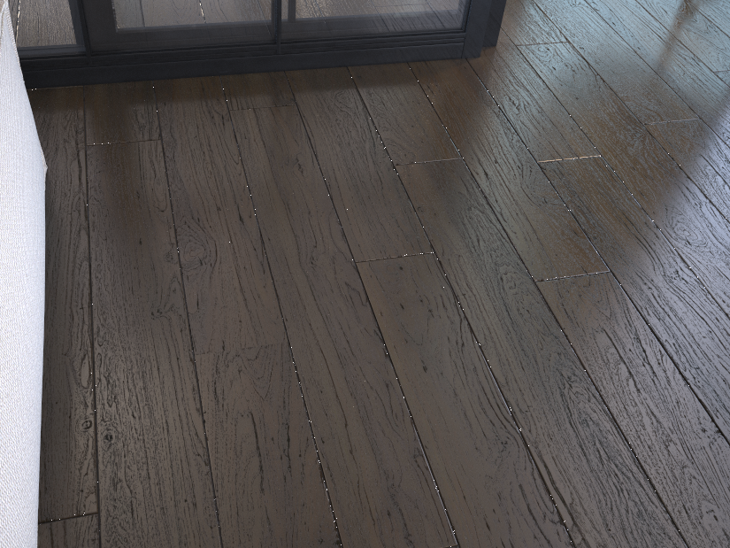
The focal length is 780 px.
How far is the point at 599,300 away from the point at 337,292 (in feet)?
1.49

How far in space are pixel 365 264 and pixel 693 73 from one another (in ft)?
3.63

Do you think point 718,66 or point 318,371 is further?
point 718,66

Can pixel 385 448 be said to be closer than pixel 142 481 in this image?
No

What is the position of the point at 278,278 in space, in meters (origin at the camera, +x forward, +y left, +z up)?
(1.34, 0.15, -0.01)

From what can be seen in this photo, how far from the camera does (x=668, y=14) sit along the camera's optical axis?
220cm

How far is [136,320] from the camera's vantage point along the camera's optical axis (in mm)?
1247

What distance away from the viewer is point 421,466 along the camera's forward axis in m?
1.10

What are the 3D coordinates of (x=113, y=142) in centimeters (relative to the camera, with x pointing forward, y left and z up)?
(158, 51, 27)

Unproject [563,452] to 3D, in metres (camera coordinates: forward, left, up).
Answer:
(1.14, -0.29, -0.26)

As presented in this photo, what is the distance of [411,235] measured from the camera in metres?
1.45

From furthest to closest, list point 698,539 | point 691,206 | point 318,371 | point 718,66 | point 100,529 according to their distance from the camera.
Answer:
point 718,66 → point 691,206 → point 318,371 → point 698,539 → point 100,529

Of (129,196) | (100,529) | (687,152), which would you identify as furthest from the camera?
(687,152)

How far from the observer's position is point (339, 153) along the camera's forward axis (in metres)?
1.62

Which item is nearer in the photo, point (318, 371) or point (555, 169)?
point (318, 371)

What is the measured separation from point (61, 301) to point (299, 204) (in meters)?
0.47

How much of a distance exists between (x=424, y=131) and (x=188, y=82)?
0.54m

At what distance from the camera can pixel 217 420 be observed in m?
1.12

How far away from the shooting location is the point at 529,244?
1462mm

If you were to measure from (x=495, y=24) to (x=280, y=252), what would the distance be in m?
0.93

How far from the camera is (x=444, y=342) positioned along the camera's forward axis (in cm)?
127

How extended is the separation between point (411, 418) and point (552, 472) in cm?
21

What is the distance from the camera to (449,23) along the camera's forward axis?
6.15 ft
